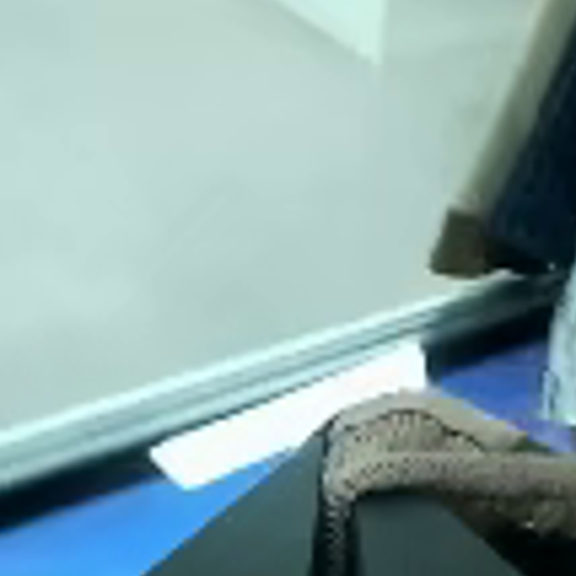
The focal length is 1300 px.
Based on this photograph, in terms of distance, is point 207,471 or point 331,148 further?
point 331,148

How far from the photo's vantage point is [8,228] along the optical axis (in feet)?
3.965

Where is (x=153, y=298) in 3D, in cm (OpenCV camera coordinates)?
(-11.7, 0.9, 113.4)

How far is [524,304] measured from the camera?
1.183m

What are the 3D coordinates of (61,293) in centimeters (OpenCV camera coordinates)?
(-19.7, 0.5, 113.3)

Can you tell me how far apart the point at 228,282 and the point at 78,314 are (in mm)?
138

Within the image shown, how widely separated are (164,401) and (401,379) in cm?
20.2

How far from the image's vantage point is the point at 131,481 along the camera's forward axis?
37.90 inches

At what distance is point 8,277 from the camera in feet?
3.774

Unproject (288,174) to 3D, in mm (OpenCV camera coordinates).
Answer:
(0, -114, 1300)

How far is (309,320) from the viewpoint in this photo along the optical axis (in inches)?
44.26

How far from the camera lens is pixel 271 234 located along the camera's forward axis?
1.220 metres

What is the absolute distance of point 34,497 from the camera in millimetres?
945

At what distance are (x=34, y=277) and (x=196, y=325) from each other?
0.519 ft

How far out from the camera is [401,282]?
117.6cm

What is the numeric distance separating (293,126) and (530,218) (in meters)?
0.373

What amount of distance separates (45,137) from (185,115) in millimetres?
150

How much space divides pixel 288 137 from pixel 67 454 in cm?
49.9

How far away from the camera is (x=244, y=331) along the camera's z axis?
1106 millimetres
